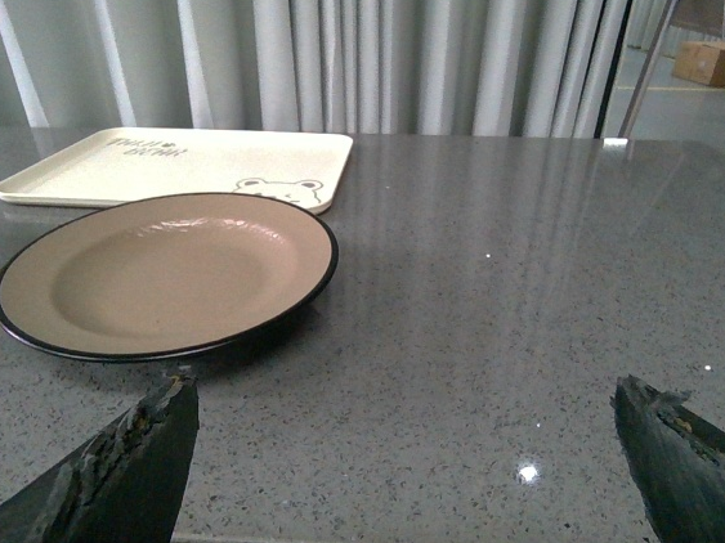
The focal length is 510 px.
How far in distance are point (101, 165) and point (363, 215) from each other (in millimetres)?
369

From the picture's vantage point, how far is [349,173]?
25.76 inches

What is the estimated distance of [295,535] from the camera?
0.743 ft

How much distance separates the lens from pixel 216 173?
25.10 inches

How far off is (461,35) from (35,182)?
601 millimetres

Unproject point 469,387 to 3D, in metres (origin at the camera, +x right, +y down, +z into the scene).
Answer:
(0.065, 0.071, 0.312)

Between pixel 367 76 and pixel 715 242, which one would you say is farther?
pixel 367 76

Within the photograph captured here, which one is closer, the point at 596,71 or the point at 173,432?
the point at 173,432

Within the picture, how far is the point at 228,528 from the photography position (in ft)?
0.75

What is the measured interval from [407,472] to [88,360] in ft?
0.57

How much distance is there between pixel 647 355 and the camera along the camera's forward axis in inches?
13.38

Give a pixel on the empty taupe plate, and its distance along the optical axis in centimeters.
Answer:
[161, 269], 39.5 centimeters

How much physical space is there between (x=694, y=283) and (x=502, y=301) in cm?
16.7

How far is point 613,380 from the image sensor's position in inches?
12.53

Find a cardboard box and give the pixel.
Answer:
(720, 61)

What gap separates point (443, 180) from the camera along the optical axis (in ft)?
2.08

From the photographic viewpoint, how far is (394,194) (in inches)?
23.37

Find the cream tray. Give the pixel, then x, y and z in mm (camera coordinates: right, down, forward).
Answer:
(134, 166), at (-294, -135, 654)

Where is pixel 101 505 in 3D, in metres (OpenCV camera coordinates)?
(-0.035, 0.032, 0.068)
